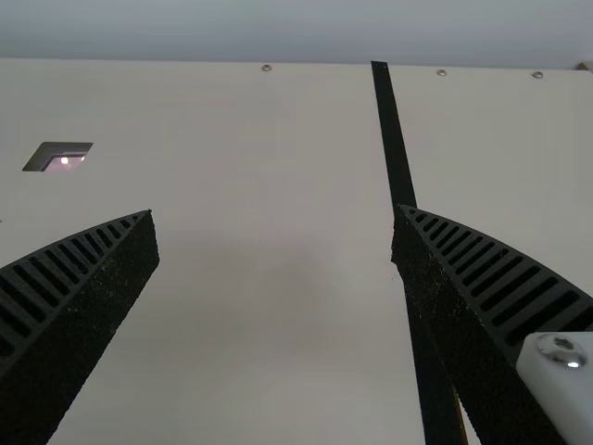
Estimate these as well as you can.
> Which one is more distant from the lens: the surface at x=127, y=119 or the surface at x=335, y=411?
the surface at x=127, y=119
> What's the camera depth reading for the surface at x=271, y=229? I need it in centimetres.
34.9cm
> Is the surface at x=189, y=343 or the surface at x=293, y=214 the nearer one?
the surface at x=189, y=343
> Is the gap between the camera and the surface at x=268, y=90 smaller than 80cm? Reply YES or NO.
YES
> Checking: how far is the surface at x=73, y=422 from my camera right now? I need it in centimetres.
24.7cm
